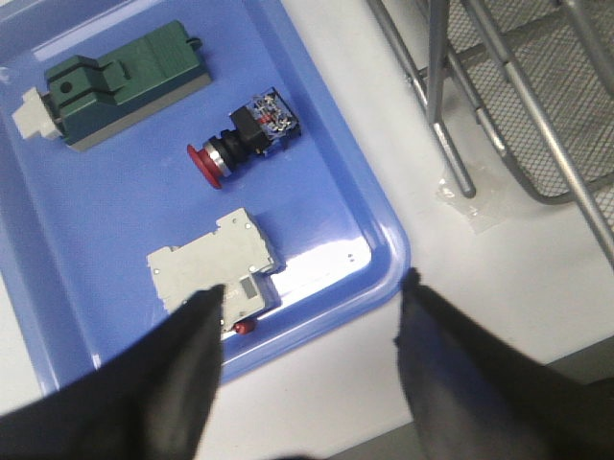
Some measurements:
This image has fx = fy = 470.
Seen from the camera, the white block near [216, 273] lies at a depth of 12.0 inches.
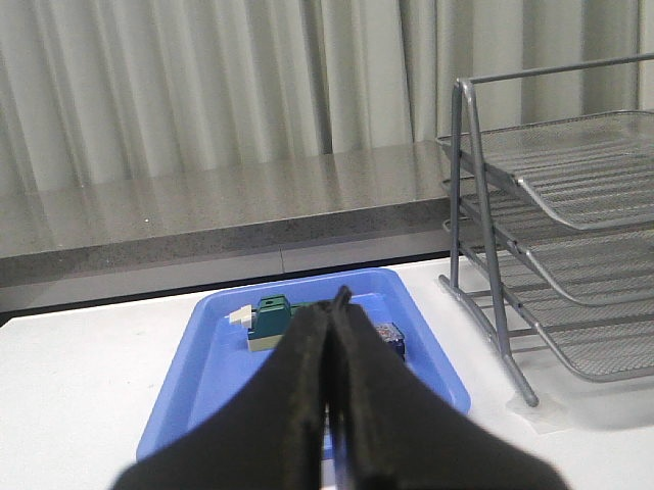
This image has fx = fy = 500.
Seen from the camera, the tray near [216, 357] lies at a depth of 22.2 inches.
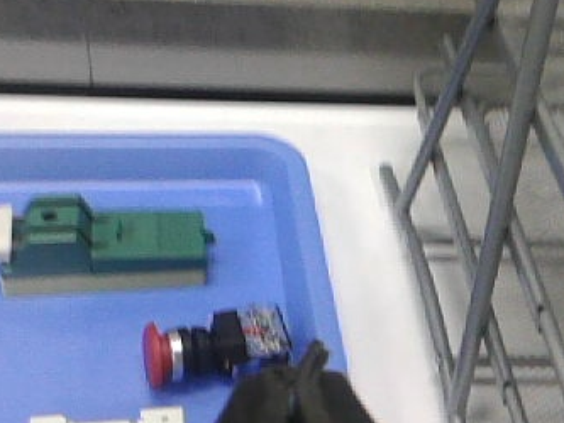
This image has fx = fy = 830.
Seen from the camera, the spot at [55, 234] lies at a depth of 18.7 inches.
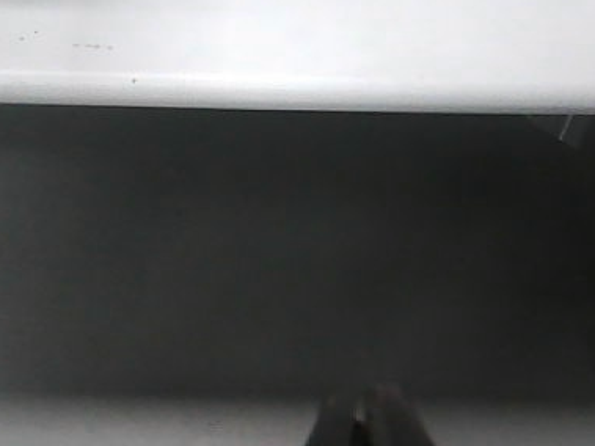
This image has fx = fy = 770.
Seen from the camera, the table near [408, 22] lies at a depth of 16.2 inches.
